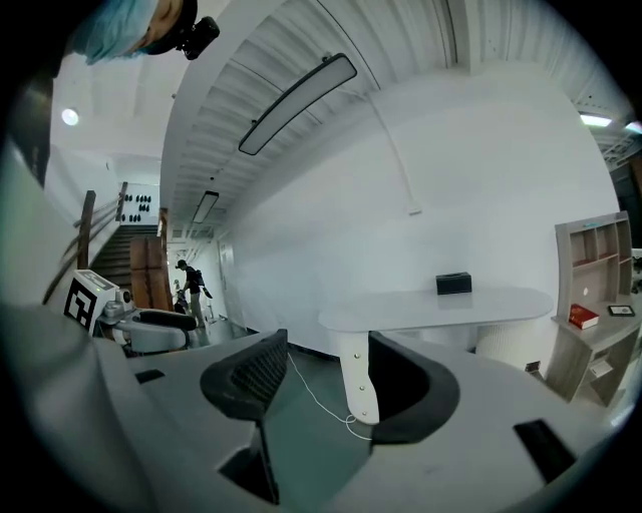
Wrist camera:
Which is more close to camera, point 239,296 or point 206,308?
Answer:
point 239,296
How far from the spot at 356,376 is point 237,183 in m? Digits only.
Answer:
2.83
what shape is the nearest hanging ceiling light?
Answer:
It's a long, narrow bar with rounded corners.
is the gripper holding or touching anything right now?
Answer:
No, there's nothing between the two black fingers.
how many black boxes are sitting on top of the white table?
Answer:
There is one black box on the white table.
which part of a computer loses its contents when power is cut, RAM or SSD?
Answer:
RAM
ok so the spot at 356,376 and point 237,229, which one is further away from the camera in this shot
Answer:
point 237,229
